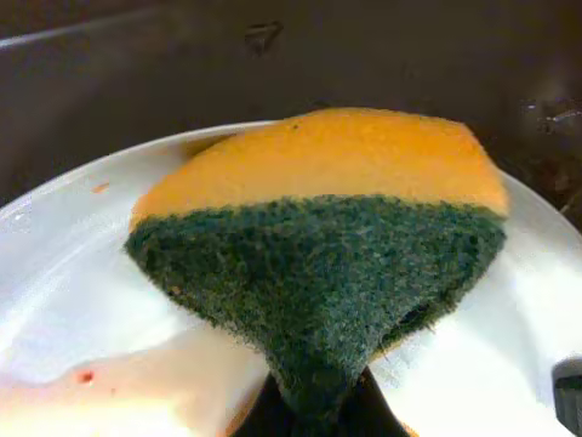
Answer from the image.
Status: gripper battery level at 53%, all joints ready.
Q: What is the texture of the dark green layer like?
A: Rough and fibrous
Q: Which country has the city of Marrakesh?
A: Marrakesh is in Morocco.
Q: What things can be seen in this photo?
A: A two-layered sponge, a white plate, a dark surface and parts of a dark gripper are in view.
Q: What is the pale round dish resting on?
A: The plate is resting on a dark, shiny surface.
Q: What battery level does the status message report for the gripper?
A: The gripper's battery level is reported as 53%.
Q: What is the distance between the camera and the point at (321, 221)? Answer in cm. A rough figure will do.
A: The depth is 6 cm.
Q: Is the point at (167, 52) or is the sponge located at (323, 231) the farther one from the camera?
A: The point at (167, 52) is farther.
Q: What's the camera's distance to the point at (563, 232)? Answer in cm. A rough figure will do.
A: That's 10 cm.
